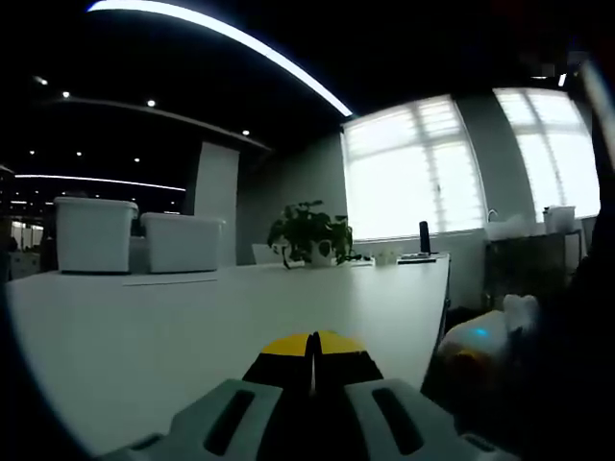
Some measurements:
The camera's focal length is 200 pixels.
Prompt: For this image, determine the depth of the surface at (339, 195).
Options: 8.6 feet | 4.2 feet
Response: 8.6 feet

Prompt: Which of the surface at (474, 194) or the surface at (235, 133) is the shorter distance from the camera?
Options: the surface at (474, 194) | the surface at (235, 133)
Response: the surface at (474, 194)

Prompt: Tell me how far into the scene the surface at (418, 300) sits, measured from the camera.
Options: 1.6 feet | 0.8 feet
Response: 0.8 feet

